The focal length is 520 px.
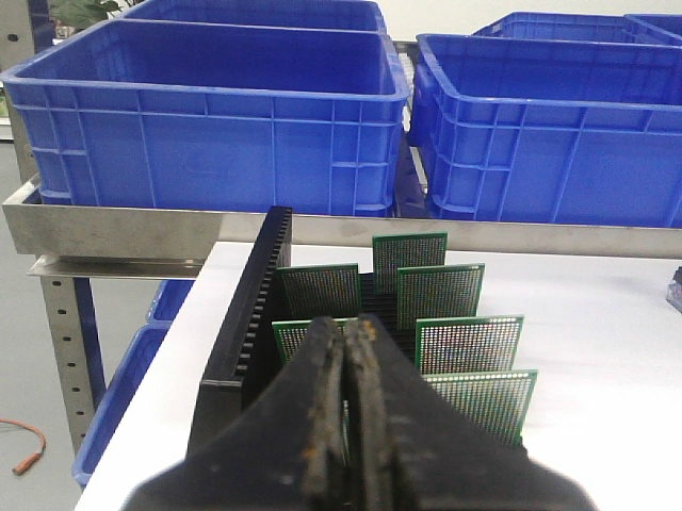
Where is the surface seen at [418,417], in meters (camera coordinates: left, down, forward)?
(-0.011, 0.027, 0.077)

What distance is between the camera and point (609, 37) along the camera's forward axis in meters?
1.72

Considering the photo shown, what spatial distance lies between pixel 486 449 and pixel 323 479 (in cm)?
2.1

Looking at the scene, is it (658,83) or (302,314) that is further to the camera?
(658,83)

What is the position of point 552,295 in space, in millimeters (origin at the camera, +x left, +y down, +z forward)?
(-215, 65, 537)

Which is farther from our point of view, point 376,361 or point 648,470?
point 648,470

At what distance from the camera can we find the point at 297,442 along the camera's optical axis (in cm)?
6.9

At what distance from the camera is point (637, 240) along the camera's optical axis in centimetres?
62.9

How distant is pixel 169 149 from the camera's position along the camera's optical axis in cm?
57.8

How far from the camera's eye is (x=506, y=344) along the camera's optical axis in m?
0.31

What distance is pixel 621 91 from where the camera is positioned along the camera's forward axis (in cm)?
85.2

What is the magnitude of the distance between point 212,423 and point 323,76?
26.62 inches

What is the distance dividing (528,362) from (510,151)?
247mm

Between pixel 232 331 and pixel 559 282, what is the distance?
40.2cm

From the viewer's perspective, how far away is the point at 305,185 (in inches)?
23.77

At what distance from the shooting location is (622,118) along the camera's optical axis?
56.0cm

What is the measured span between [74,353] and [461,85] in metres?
0.75

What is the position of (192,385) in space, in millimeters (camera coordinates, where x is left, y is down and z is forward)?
(111, 115, 390)

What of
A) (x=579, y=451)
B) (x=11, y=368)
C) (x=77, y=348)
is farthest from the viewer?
(x=11, y=368)

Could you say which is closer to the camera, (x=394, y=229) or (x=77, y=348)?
(x=394, y=229)

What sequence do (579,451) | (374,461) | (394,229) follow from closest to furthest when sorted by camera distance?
(374,461) < (579,451) < (394,229)

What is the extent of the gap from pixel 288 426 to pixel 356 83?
0.81 metres

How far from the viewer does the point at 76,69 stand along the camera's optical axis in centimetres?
68.2
